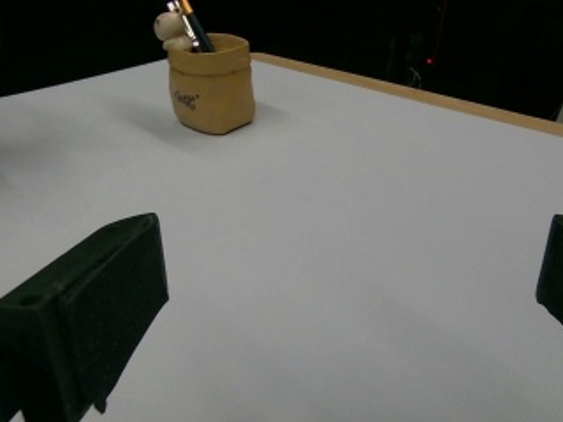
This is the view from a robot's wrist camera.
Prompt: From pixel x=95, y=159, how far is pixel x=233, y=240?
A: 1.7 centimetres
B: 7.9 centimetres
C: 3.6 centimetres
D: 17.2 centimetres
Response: D

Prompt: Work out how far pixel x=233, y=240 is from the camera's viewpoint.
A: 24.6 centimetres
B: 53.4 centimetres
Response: A

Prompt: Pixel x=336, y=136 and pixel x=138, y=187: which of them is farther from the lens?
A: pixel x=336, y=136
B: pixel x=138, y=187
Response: A

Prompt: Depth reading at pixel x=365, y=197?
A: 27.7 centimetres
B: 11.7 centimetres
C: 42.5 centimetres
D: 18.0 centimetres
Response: A

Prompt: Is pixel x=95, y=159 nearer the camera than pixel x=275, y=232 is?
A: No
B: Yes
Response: A

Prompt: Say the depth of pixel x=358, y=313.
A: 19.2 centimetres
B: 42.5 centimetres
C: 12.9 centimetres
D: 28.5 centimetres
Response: A

